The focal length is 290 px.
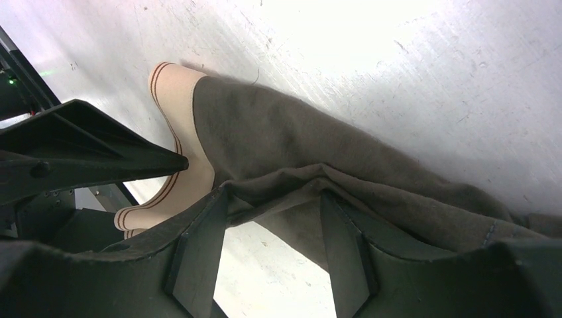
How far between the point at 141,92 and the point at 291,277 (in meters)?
0.188

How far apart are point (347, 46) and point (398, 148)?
46 mm

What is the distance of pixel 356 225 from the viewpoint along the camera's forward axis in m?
0.092

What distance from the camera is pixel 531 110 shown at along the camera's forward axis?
3.37 inches

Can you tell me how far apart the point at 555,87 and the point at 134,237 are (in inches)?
5.02

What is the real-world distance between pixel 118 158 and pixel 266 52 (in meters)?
0.110

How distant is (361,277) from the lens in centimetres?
7.7

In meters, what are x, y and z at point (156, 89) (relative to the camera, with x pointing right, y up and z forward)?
(-0.071, 0.040, 0.168)

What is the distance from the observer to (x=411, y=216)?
4.50 inches

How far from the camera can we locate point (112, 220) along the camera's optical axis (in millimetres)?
216

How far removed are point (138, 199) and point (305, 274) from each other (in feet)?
0.845

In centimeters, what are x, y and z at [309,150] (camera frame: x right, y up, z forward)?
(1.5, 0.4, 13.9)

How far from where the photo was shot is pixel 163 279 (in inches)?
2.57

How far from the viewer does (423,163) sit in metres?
0.114

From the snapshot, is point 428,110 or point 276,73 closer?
point 428,110

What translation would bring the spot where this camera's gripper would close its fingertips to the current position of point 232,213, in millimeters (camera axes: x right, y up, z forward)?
(-24, -14, 19)

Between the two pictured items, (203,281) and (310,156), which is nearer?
(203,281)

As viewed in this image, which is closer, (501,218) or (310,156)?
(501,218)

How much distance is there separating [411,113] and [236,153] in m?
0.095

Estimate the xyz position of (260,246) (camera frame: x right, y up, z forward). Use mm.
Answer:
(-15, -69, 228)

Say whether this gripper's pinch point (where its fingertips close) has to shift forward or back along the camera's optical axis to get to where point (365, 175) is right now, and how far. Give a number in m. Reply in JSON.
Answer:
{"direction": "back", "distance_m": 0.023}

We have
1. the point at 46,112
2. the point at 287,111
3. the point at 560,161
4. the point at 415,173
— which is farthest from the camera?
the point at 46,112

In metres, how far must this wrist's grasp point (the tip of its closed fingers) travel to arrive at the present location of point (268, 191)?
0.004

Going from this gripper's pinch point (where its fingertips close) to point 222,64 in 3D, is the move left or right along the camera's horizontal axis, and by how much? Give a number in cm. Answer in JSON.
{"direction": "left", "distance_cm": 2.8}

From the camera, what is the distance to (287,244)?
18.4cm

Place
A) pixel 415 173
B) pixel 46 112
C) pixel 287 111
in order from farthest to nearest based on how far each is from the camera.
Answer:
pixel 46 112
pixel 287 111
pixel 415 173

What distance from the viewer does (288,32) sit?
0.124 m
